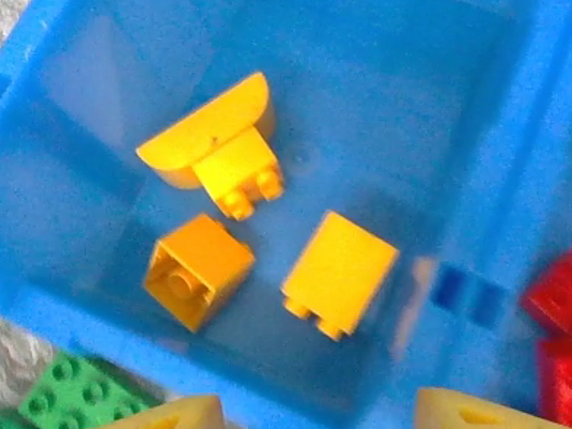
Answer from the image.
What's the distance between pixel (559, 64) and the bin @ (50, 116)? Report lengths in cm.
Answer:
It's about 16.4 centimetres.
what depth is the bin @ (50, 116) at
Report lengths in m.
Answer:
Its depth is about 0.198 metres.
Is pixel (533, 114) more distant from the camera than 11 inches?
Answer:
no
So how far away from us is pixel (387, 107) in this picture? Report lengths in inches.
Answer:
It's roughly 10.7 inches from the lens.
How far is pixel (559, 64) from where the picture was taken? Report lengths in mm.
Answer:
157 millimetres from the camera.
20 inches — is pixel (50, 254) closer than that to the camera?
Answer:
yes
